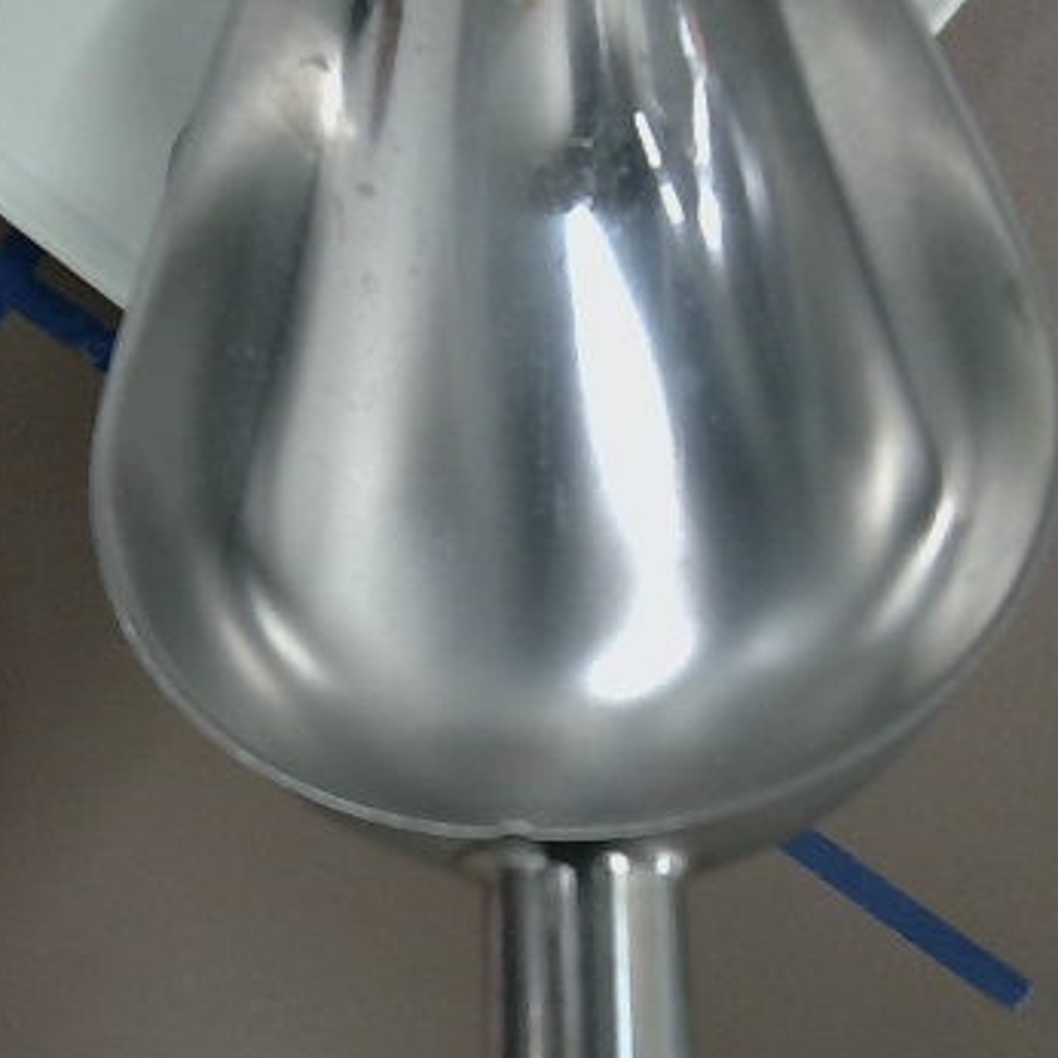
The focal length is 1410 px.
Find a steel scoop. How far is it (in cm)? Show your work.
Position in the image: (579, 447)
Endpoints: (97, 455), (902, 737)
Size in pixels = √((902 − 97)² + (737 − 455)²) = 853 px
Physical size ≈ 8.6 cm
Distance = focal length × physical size / size in pixels = 1410 × 8.6 / 853 = 14.2 cm
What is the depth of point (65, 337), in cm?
34.6
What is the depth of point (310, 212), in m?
0.158
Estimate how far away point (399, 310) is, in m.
0.150
